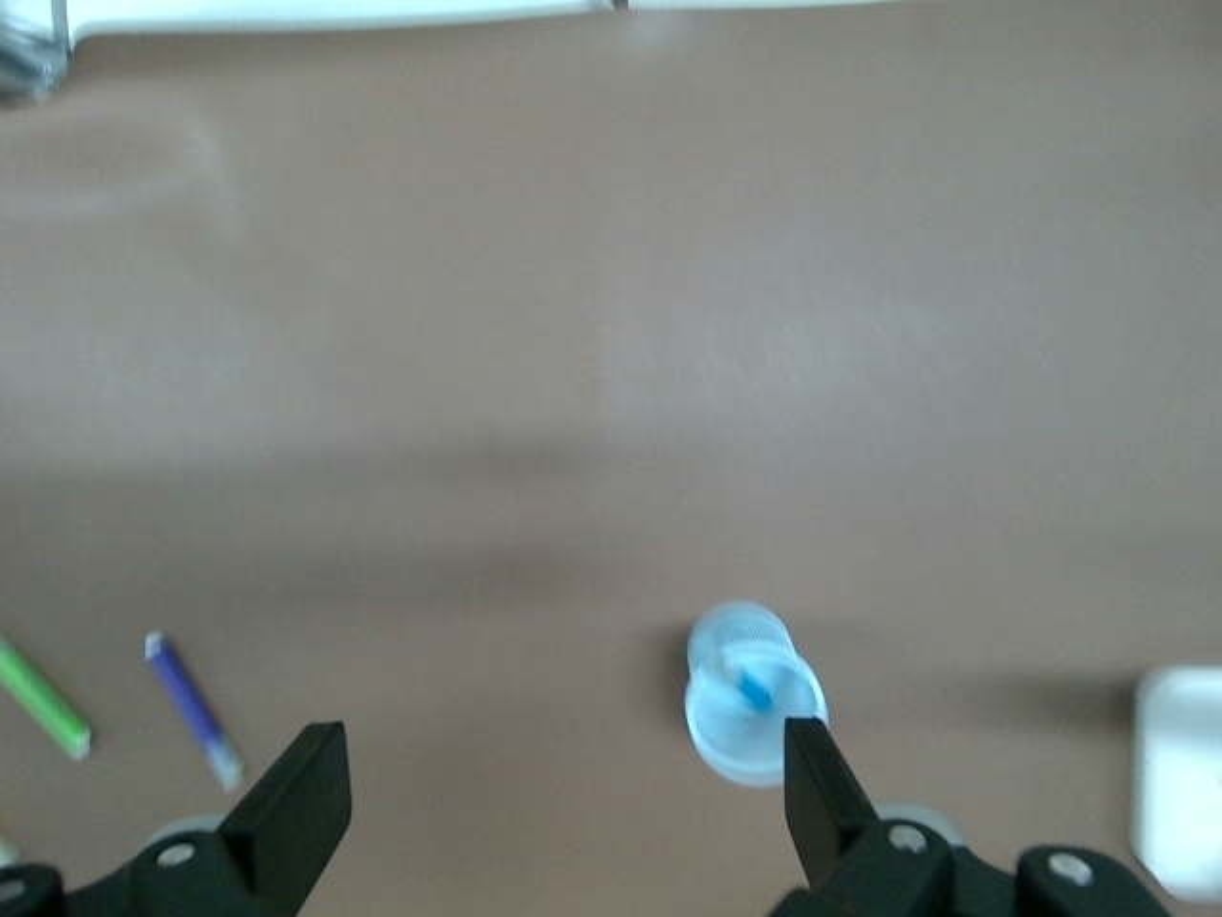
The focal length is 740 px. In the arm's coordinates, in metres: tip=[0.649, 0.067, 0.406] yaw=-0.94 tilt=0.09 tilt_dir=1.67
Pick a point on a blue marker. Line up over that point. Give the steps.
Blue marker: pixel (753, 686)
Spot straight below the gripper: (637, 502)
Error right in the image ≈ 0.087 m
Error up in the image ≈ -0.139 m
Image right, in the arm's axes = (cos(yaw), sin(yaw)) = (cos(-0.94), sin(-0.94)) = (0.590, -0.808)
Image up, in the arm's axes = (-sin(yaw), cos(yaw)) = (0.808, 0.590)
Move = error right × image right + error up × image up = 0.087 × (0.590, -0.808) + (-0.139) × (0.808, 0.590) = (-0.061, -0.152) m
Target = tip + move = (0.649, 0.067) + (-0.061, -0.152) = (0.588, -0.085) m
Distance to move = √((-0.061)² + (-0.152)²) = 0.164 m
Lined up before the move (within 0.02 m)? 0.164 ≥ 0.02, so no
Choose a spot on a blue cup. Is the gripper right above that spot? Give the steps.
Blue cup: pixel (711, 736)
Spot straight below the gripper: (637, 502)
Error right in the image ≈ 0.052 m
Error up in the image ≈ -0.154 m
Image right, in the arm's axes = (cos(yaw), sin(yaw)) = (cos(-0.94), sin(-0.94)) = (0.590, -0.808)
Image up, in the arm's axes = (-sin(yaw), cos(yaw)) = (0.808, 0.590)
Move = error right × image right + error up × image up = 0.052 × (0.590, -0.808) + (-0.154) × (0.808, 0.590) = (-0.094, -0.133) m
Target = tip + move = (0.649, 0.067) + (-0.094, -0.133) = (0.555, -0.066) m
Distance to move = √((-0.094)² + (-0.133)²) = 0.163 m
Lined up (within 0.02 m)? 0.163 ≥ 0.02, so no
